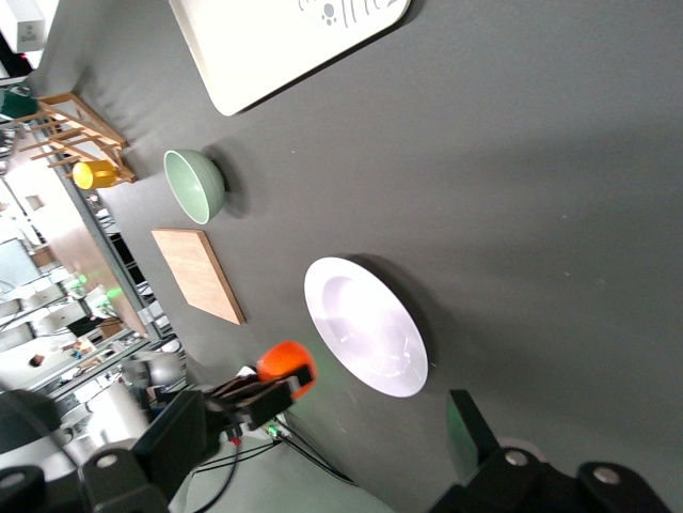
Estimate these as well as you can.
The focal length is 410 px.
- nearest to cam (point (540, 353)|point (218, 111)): Point (540, 353)
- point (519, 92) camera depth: 31.2 centimeters
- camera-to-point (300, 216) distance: 59.9 centimeters
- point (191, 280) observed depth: 108.1 centimeters
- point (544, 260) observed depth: 36.1 centimeters
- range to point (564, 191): 32.3 centimeters
